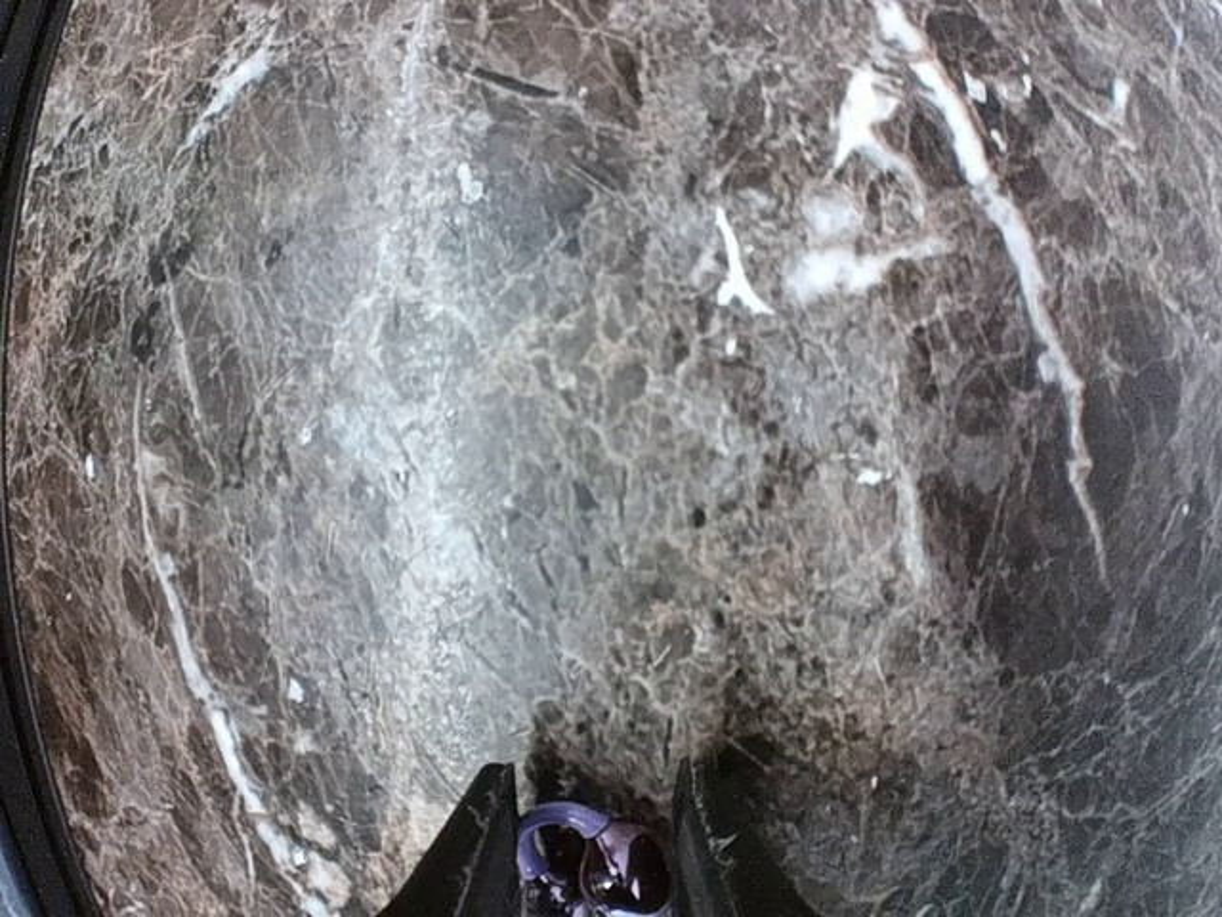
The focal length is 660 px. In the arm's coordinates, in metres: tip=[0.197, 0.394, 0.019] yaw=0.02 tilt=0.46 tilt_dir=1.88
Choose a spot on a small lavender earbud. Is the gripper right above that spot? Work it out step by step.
Small lavender earbud: at (604, 872)
Spot straight below the gripper: (600, 773)
Gap right in the image ≈ 0.002 m
Gap up in the image ≈ -0.017 m
Image right, in the arm's axes = (cos(yaw), sin(yaw)) = (cos(0.02), sin(0.02)) = (1.000, 0.020)
Image up, in the arm's axes = (-sin(yaw), cos(yaw)) = (-0.020, 1.000)
Move = gap right · image right + gap up · image up = 0.002 · (1.000, 0.020) + (-0.017) · (-0.020, 1.000) = (0.002, -0.017) m
Goal = tip + move = (0.197, 0.394) + (0.002, -0.017) = (0.199, 0.377) m
Distance to move = √(0.002² + (-0.017)²) = 0.017 m
Lined up (within 0.02 m)? 0.017 < 0.02, so yes
